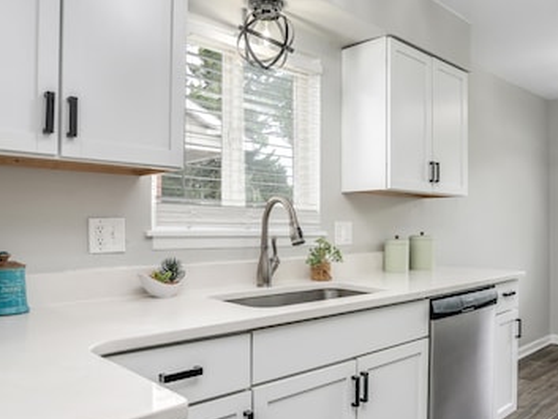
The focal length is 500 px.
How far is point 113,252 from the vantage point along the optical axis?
186 cm

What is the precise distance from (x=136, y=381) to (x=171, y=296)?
980 mm

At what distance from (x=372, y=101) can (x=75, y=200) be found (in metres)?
1.45

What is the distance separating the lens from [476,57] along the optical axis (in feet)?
11.5

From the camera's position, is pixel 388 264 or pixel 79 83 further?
pixel 388 264

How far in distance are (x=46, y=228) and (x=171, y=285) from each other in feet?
1.41

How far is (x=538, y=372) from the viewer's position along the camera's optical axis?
141 inches

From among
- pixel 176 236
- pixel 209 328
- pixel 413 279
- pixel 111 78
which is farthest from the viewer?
pixel 413 279

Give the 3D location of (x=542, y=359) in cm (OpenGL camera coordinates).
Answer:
(226, -129, -392)

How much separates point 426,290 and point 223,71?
1.30m

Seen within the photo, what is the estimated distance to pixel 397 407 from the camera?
1.92m

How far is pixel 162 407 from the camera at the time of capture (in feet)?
2.45

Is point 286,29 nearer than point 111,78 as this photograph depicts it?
No

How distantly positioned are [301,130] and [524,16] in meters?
1.54

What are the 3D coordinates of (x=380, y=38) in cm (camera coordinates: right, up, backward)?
(51, 85, -248)

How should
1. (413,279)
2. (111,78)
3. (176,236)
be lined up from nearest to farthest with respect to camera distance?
(111,78), (176,236), (413,279)

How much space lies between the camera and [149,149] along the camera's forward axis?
1.65 metres

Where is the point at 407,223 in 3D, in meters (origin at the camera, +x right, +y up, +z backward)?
(0.81, -0.09, -3.03)

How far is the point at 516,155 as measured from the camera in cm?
409

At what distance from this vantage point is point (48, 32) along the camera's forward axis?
1.48m

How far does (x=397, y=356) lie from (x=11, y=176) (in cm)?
148

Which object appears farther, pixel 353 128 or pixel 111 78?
pixel 353 128

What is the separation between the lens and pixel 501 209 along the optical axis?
392cm
